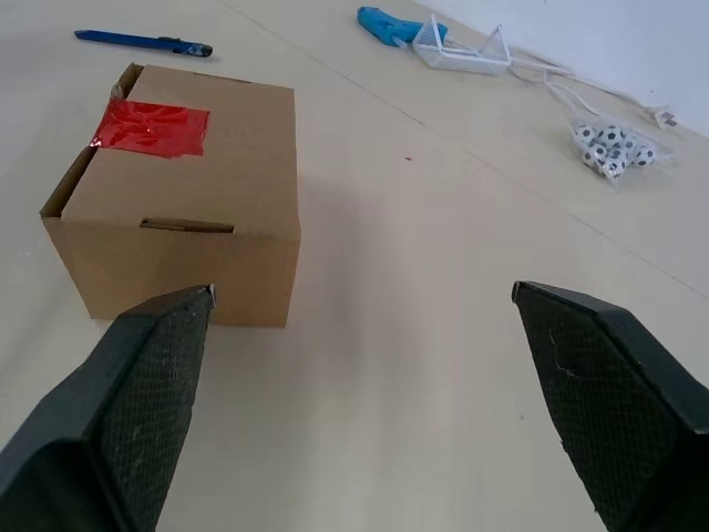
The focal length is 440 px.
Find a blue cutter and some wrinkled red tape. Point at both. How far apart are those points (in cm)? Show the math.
Blue cutter: pixel (388, 28), depth ≈ 49.7 cm
Wrinkled red tape: pixel (168, 132), depth ≈ 18.4 cm
Difference in the image plane ≈ 24.9 cm
Depth difference = 49.7 − 18.4 = 31.3 cm
Distance = √(difference in the image plane² + depth difference²) = √(24.9² + 31.3²) = 40.0 cm
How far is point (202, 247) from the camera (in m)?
0.155
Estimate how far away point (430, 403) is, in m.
0.205
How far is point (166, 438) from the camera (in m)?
0.073
